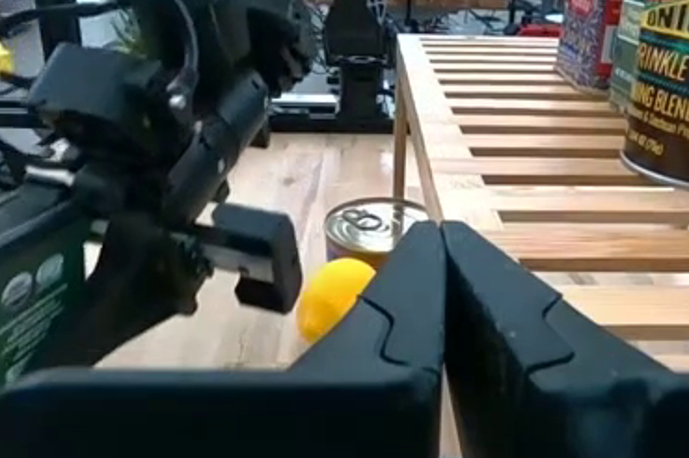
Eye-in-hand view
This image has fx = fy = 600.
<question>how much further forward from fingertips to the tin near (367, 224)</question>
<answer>30 centimeters</answer>
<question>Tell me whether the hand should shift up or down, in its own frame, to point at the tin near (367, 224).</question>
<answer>down</answer>
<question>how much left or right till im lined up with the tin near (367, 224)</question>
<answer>left by 2 centimeters</answer>
